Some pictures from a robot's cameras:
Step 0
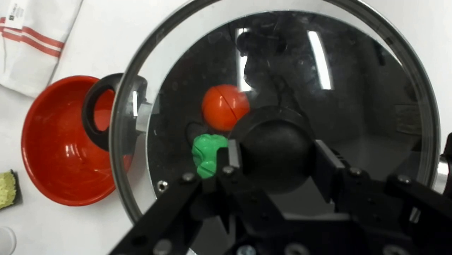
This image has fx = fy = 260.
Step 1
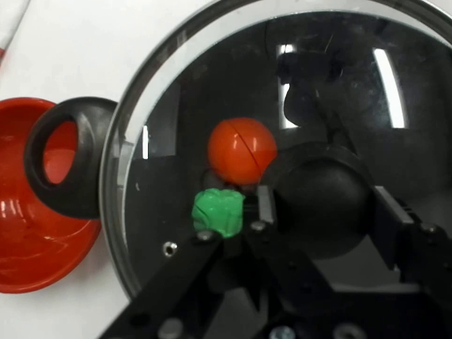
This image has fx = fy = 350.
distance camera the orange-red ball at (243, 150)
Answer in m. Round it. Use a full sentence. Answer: The orange-red ball at (243, 150) is at a depth of 0.21m.
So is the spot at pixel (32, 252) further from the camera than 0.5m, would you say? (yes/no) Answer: no
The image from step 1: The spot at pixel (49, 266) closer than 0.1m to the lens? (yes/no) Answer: no
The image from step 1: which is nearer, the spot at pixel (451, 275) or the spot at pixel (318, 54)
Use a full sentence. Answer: Weighing the spot at pixel (451, 275) against the spot at pixel (318, 54) for camera distance, the nearer is the spot at pixel (451, 275).
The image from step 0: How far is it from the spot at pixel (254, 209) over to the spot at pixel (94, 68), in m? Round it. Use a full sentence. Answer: The spot at pixel (94, 68) lies at a distance from the spot at pixel (254, 209) of about 0.38m.
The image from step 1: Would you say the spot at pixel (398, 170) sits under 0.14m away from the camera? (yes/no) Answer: no
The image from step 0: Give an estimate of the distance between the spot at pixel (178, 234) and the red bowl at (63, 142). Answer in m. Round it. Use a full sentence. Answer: The Euclidean distance from the spot at pixel (178, 234) to the red bowl at (63, 142) measures 0.35m.
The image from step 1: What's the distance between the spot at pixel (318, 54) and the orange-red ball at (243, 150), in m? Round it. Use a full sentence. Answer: Measured in 3D, the distance from the spot at pixel (318, 54) to the orange-red ball at (243, 150) is 0.07m.
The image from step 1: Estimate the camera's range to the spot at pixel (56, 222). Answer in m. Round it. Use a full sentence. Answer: Judging by eye, the spot at pixel (56, 222) is 0.35m from the camera.
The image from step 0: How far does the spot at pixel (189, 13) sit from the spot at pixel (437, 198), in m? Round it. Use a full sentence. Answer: Taking depth into account, the spot at pixel (437, 198) and the spot at pixel (189, 13) are 0.20m apart.
